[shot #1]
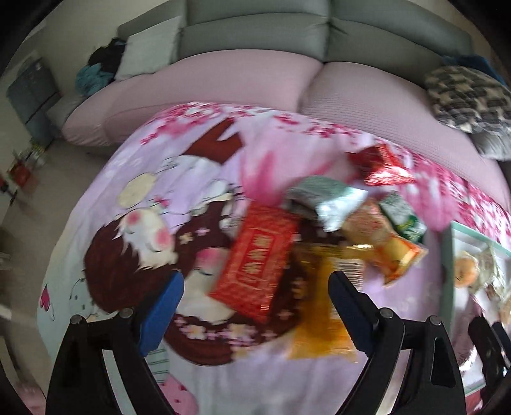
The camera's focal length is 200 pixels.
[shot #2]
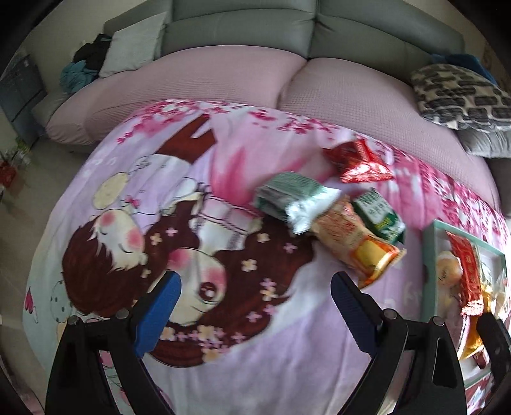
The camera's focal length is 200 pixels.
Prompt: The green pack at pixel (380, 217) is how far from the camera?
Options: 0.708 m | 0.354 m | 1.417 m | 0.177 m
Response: 0.177 m

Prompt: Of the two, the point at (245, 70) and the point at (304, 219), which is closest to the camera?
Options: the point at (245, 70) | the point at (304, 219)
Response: the point at (304, 219)

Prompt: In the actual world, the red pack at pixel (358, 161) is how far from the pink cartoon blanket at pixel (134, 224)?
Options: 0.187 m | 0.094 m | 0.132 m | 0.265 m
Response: 0.265 m

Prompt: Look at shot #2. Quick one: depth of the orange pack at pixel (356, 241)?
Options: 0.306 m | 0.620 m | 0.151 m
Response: 0.151 m

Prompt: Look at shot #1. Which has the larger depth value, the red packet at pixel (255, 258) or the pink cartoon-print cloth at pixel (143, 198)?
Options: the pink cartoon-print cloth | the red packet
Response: the pink cartoon-print cloth

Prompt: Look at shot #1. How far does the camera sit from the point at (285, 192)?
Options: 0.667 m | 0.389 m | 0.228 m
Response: 0.228 m

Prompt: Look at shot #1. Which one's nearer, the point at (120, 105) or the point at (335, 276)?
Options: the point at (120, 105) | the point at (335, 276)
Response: the point at (335, 276)

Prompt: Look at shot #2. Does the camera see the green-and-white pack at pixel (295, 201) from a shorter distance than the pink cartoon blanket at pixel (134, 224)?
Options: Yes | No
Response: Yes

